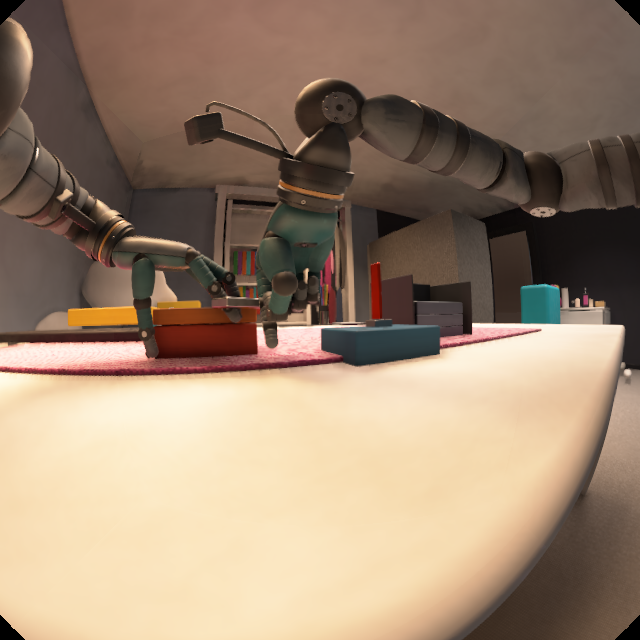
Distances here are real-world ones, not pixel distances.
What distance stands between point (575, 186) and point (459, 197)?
424.4 centimetres

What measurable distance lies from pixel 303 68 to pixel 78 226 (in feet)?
6.832

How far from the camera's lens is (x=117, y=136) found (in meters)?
1.587

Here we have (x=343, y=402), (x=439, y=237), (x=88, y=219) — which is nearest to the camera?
(x=343, y=402)

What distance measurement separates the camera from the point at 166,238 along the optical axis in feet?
9.632

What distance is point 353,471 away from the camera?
8.3 centimetres

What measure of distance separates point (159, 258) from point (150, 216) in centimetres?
359.0

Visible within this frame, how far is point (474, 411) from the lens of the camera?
126 millimetres

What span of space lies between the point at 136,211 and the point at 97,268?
165.7cm

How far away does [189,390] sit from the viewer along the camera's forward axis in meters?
0.186

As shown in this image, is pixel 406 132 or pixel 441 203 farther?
pixel 441 203

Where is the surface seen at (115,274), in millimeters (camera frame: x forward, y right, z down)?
(1675, -1679, -374)

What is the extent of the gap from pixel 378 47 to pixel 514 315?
156.13 inches

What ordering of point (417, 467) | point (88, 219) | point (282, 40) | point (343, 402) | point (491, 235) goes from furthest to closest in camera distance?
point (491, 235), point (282, 40), point (88, 219), point (343, 402), point (417, 467)

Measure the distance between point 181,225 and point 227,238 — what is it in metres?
0.738

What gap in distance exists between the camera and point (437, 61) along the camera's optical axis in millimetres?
1102

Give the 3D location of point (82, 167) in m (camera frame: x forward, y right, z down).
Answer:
(1.273, -1.986, -1.275)

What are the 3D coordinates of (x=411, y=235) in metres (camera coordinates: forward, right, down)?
(2.975, 1.124, -1.038)

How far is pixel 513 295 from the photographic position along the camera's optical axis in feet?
11.052

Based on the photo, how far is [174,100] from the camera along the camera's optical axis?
1406 mm

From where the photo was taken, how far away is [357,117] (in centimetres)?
15.6

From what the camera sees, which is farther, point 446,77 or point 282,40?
point 446,77
